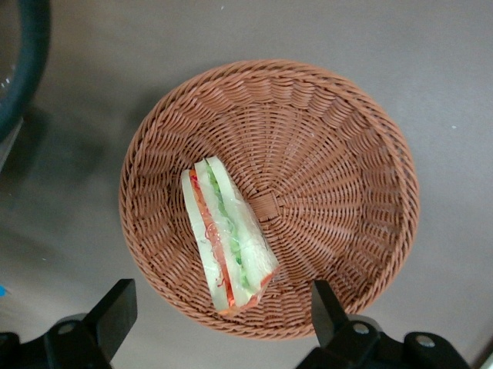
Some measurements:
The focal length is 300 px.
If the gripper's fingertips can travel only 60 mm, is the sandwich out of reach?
Yes
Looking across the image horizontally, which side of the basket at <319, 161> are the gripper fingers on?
Left
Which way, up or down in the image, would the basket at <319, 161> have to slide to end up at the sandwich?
Down
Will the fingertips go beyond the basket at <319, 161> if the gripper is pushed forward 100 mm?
No
